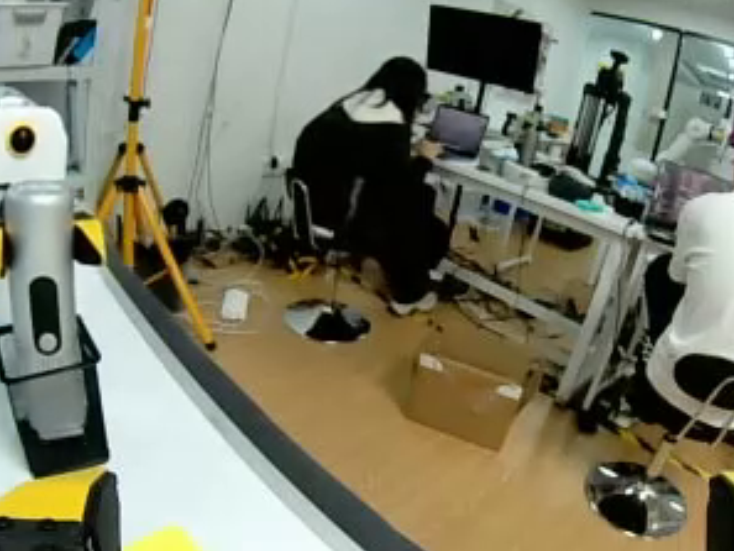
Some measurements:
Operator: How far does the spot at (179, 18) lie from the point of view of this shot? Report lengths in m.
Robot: 2.28
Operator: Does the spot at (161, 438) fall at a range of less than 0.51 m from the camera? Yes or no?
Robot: yes
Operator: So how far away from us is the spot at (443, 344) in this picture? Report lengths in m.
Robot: 1.80
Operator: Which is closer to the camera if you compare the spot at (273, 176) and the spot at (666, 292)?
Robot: spot at (666, 292)
